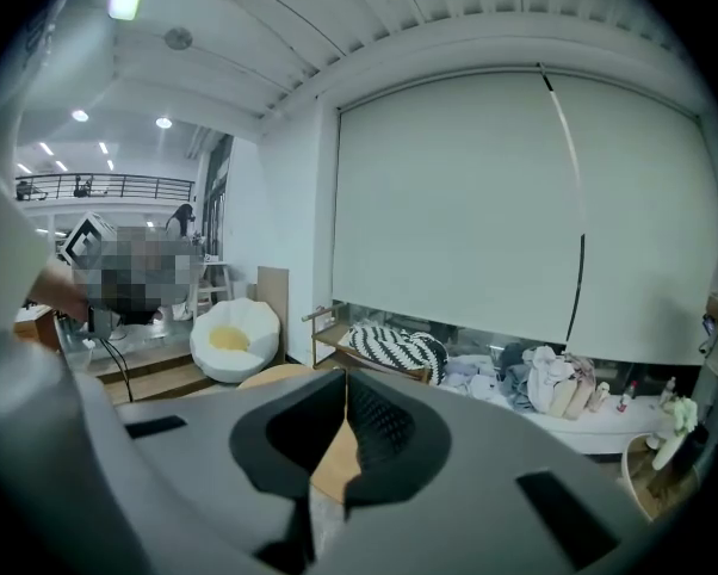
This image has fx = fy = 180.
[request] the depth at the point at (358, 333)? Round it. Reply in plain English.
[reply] 94 cm or so.
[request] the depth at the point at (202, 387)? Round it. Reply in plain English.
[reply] 113 cm or so.
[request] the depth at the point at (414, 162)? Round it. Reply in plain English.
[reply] 105 cm or so.
